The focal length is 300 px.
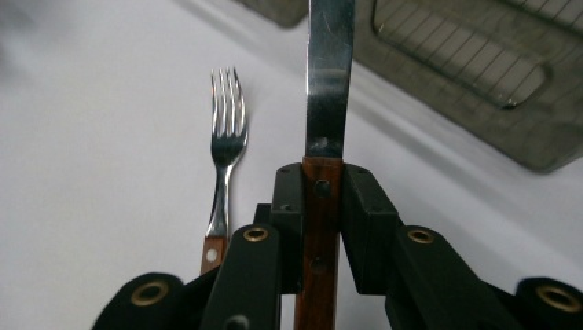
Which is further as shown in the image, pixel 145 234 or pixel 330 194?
pixel 145 234

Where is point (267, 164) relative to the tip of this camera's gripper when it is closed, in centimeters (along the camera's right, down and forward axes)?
(-2.3, -0.7, 6.9)

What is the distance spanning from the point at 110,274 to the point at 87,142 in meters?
0.099

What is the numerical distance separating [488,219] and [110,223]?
0.702 feet

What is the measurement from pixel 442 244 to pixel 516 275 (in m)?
0.109

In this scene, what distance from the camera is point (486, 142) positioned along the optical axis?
163 millimetres

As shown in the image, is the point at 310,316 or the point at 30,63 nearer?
the point at 310,316

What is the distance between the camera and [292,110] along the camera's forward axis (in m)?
0.193

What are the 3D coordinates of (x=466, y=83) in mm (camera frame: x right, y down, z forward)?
(84, -39, 143)

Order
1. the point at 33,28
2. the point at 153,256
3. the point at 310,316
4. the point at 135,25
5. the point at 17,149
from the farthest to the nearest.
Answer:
the point at 33,28, the point at 135,25, the point at 17,149, the point at 153,256, the point at 310,316

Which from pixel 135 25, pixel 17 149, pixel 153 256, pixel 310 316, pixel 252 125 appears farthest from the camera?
pixel 135 25

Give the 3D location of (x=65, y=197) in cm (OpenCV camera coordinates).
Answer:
(-15.0, 2.2, 19.7)

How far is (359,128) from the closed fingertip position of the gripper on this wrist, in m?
0.080

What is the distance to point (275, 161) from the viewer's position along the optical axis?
181 mm

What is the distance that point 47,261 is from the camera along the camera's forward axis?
18.1cm

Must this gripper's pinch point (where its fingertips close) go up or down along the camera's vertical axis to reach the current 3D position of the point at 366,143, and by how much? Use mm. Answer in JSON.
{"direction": "up", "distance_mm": 19}

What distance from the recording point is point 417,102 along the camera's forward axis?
0.180 m

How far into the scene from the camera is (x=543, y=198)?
0.148 m

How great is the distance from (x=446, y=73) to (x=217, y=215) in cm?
14.2

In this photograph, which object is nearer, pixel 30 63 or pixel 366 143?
pixel 366 143

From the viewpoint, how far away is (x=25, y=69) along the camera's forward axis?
0.255m

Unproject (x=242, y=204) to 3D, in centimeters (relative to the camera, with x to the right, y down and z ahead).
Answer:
(-2.8, 2.3, 17.5)

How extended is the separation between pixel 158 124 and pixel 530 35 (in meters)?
0.205

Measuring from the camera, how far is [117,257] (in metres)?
0.175

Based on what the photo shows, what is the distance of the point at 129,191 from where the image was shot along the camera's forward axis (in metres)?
0.191

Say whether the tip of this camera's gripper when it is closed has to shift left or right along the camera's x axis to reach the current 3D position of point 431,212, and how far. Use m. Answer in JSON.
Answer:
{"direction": "right", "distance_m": 0.064}

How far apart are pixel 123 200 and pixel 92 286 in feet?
0.170
